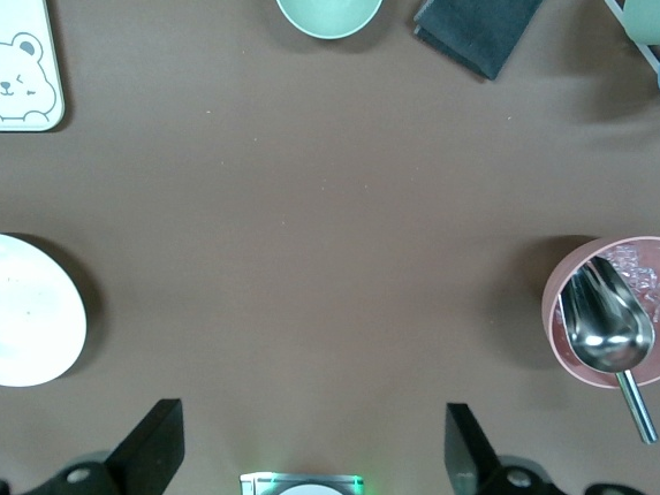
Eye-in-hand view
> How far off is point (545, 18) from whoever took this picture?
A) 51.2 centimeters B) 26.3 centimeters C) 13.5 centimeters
A
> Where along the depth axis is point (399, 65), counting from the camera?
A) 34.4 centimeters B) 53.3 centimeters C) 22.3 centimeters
B
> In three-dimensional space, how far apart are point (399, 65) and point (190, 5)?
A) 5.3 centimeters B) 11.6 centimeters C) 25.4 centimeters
C
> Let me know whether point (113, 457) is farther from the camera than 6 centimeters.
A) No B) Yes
B
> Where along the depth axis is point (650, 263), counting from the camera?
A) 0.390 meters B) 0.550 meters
B
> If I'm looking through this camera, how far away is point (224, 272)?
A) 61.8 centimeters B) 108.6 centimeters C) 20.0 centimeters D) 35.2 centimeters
A
